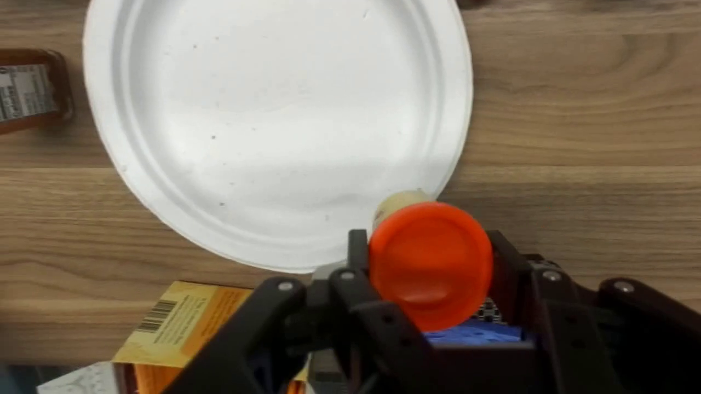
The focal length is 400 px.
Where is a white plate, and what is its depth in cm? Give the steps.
Pixel: (281, 105)
Edge pixels: (100, 136), (465, 136)
Size in pixels = 465 - 100 = 365 px
True size ≈ 21.4 cm
Depth = focal length × true size / size in pixels = 400 × 21.4 / 365 = 23.5 cm
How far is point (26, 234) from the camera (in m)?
0.292
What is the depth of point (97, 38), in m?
0.220
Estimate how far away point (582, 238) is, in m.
0.271
